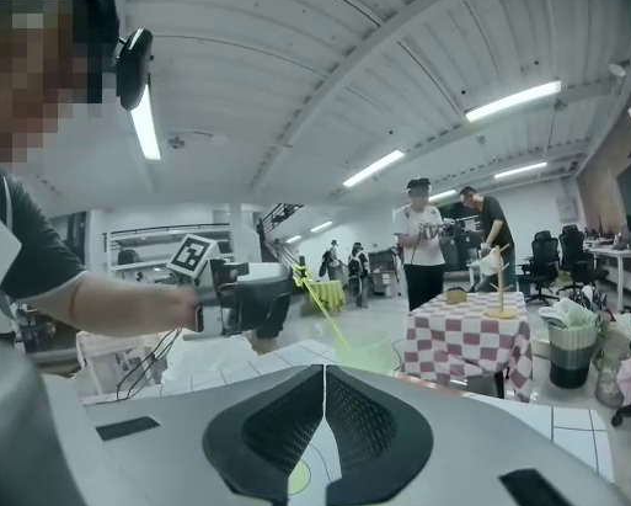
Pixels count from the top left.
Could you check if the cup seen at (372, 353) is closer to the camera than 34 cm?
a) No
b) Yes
b

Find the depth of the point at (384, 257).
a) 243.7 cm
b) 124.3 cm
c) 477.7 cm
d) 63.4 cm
c

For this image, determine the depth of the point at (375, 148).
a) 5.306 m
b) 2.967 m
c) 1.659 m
b

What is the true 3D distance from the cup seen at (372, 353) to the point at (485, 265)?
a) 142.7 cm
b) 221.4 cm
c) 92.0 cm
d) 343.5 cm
c

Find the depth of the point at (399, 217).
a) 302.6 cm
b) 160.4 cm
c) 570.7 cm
b

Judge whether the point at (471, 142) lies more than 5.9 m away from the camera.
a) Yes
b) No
b

